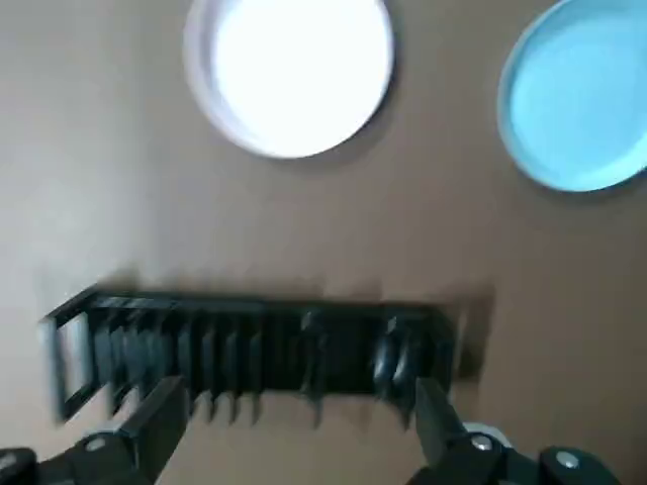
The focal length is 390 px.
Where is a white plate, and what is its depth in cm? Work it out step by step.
Location: (291, 71)
Edge pixels: (187, 79), (391, 79)
Size in the image = 391 - 187 = 204 px
Actual size ≈ 20.0 cm
Distance = focal length · actual size / size in the image = 390 · 20.0 / 204 = 38.2 cm
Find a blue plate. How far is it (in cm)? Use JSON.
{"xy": [576, 96], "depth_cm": 38.9}
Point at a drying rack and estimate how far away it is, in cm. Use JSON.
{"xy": [264, 350], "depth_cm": 43.3}
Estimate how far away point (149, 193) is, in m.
0.412
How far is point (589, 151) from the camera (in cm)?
40.3
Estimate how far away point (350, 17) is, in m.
0.366
